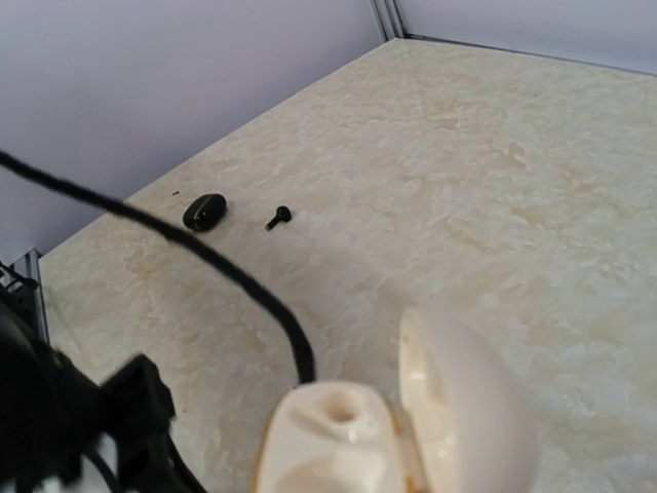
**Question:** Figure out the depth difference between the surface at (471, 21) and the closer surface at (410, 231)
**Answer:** 307 mm.

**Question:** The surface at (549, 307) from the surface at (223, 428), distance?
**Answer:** 251 mm.

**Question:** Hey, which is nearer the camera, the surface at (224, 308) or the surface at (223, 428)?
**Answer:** The surface at (223, 428).

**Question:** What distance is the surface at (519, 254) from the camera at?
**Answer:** 399 mm.

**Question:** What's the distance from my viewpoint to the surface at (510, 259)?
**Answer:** 398 mm.

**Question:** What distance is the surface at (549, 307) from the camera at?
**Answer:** 349 mm.

